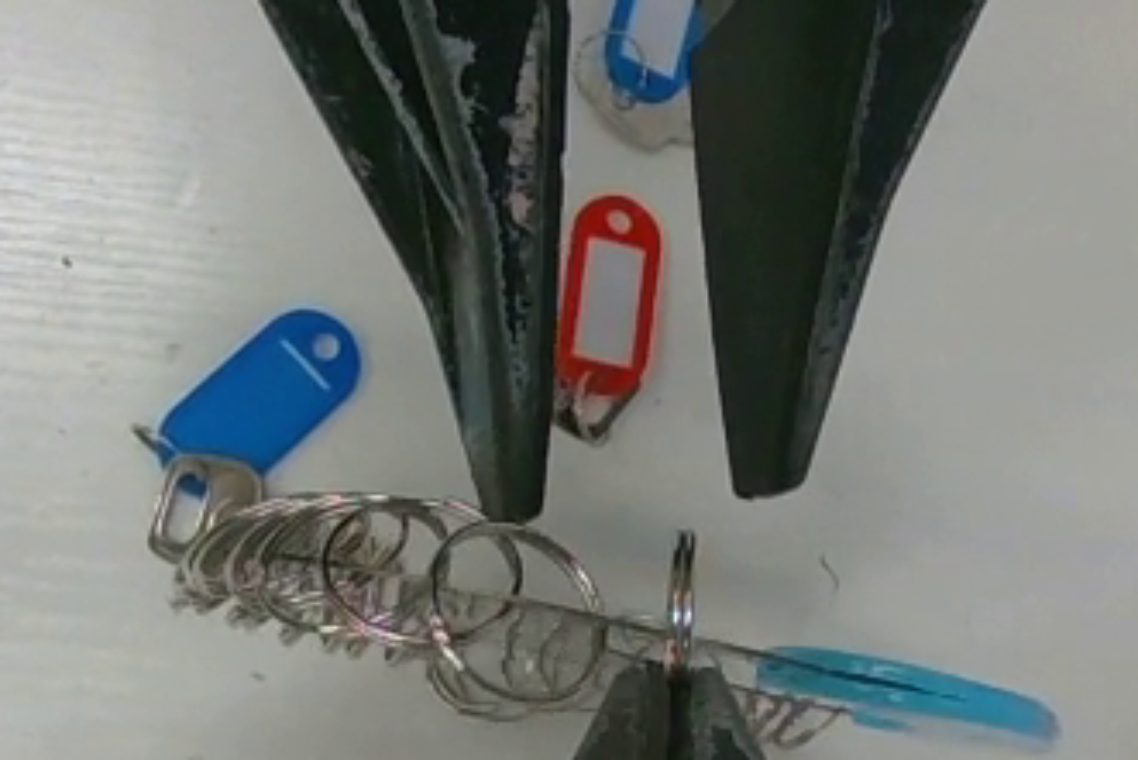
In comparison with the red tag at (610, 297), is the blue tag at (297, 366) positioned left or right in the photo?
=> Left
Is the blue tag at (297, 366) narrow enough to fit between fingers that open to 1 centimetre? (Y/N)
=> N
